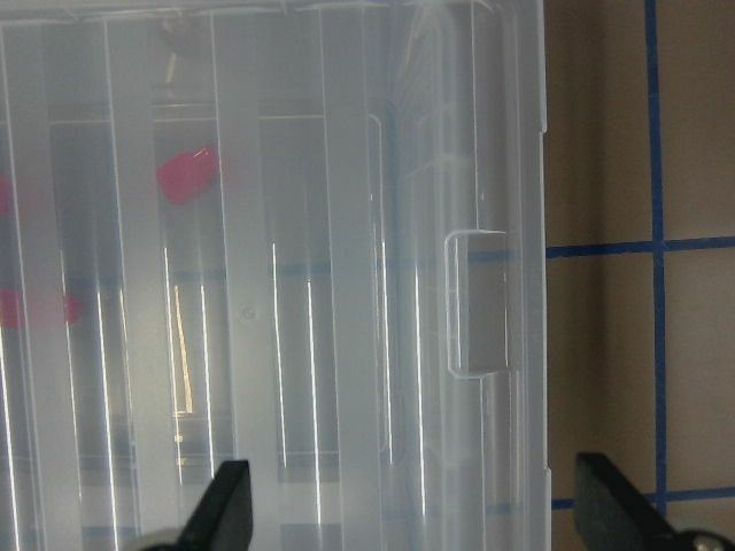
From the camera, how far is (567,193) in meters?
0.482

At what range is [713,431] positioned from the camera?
50.0cm

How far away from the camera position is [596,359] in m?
0.494

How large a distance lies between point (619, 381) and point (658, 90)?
0.267 meters

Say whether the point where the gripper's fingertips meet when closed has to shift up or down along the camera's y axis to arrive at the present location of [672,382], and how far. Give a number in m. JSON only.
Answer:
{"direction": "down", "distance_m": 0.042}

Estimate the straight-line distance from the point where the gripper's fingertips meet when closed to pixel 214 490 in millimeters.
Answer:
59

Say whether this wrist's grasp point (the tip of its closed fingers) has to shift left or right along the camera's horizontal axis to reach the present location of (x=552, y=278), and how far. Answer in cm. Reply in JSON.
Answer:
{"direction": "right", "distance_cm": 15.6}

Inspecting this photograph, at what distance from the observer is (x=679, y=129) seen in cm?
47.8

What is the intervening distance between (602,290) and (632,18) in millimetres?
243

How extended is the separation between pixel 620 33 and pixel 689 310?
0.846ft

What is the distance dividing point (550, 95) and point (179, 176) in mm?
325

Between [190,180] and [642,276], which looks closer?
[190,180]

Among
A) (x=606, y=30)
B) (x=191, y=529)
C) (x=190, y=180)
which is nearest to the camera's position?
(x=191, y=529)

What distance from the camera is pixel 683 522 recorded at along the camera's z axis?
1.661 ft

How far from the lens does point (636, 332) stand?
492 mm

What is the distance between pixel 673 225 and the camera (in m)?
0.485

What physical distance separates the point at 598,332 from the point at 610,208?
114mm

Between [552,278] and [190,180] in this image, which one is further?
[552,278]

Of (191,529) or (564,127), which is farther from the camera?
(564,127)

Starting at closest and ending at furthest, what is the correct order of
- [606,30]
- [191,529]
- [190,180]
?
[191,529] < [190,180] < [606,30]

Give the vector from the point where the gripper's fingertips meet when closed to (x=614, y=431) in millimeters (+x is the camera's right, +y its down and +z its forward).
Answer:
(218, 88, 340)

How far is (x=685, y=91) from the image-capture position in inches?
18.73

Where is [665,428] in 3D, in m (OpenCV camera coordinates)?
(0.277, 0.144, 0.500)

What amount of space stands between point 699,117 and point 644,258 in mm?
135

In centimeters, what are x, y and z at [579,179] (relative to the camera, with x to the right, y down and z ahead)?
(18.9, -8.7, 48.1)

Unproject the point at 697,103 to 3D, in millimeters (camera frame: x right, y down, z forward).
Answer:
(294, -154, 477)

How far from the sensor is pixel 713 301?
49.0 cm
